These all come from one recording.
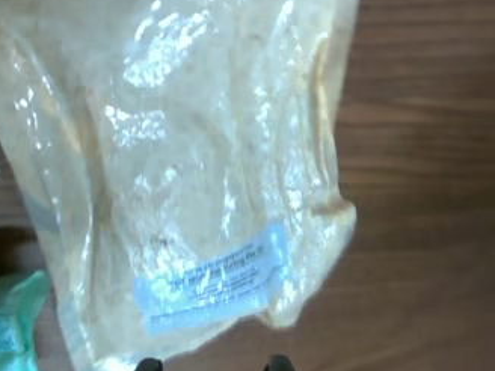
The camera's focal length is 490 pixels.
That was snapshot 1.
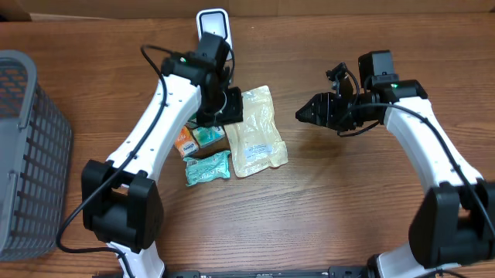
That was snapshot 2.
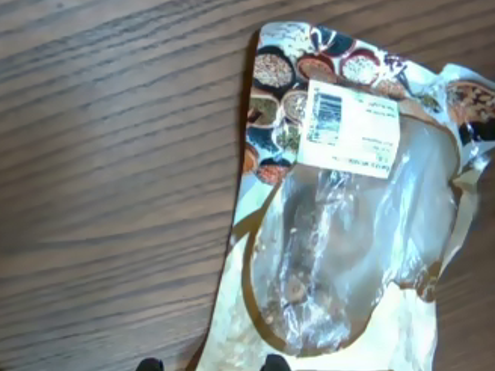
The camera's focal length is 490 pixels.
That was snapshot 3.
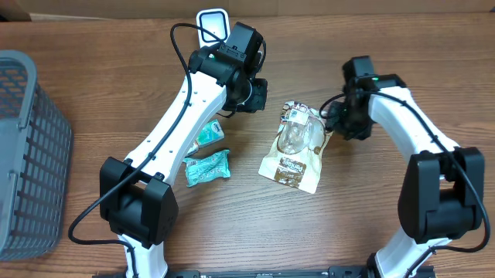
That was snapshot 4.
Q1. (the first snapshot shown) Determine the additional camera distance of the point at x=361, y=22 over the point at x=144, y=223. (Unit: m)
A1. Something like 0.049 m.

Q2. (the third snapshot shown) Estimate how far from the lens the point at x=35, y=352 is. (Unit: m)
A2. About 0.226 m.

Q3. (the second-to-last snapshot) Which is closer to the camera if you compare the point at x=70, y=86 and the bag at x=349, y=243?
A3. The point at x=70, y=86 is nearer the lens.

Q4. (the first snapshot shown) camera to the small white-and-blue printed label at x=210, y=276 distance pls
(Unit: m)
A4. Somewhere near 0.206 m.

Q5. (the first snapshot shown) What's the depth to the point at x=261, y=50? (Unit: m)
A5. Roughly 0.189 m.

